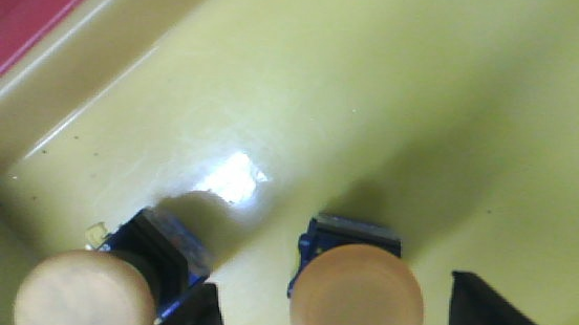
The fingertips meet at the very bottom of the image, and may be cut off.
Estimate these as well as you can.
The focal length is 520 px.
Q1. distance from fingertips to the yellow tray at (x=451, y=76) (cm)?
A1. 13.5 cm, roughly.

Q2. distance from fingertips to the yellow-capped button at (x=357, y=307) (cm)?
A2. 3.2 cm, roughly.

